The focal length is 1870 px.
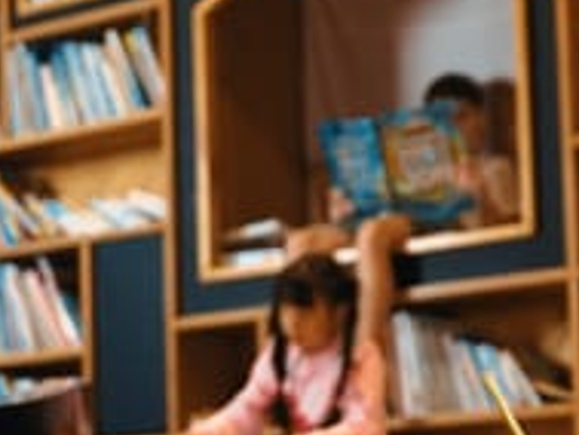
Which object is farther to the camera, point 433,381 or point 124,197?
point 124,197

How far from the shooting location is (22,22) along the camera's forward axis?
5533 mm

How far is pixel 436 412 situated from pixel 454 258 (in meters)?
0.38

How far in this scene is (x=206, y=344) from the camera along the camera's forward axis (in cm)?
509

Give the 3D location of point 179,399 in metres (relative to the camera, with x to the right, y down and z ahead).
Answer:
(-0.30, 0.49, 5.02)

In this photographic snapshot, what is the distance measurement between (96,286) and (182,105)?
566mm

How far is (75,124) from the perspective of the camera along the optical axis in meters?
5.40

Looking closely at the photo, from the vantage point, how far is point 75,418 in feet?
10.3

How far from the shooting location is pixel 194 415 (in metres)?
5.05

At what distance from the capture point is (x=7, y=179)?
569 cm

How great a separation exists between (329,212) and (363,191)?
0.38 metres

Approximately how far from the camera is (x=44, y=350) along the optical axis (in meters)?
5.34

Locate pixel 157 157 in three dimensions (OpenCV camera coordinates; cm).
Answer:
(-38, -17, 553)

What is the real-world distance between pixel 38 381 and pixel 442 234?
1424mm

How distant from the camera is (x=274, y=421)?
4.65 metres

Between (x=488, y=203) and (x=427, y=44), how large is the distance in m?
0.55

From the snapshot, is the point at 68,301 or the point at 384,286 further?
the point at 68,301

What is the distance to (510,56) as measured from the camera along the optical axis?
192 inches

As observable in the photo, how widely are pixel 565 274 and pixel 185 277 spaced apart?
3.86ft

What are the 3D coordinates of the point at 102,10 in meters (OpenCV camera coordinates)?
(-0.52, -0.58, 5.36)
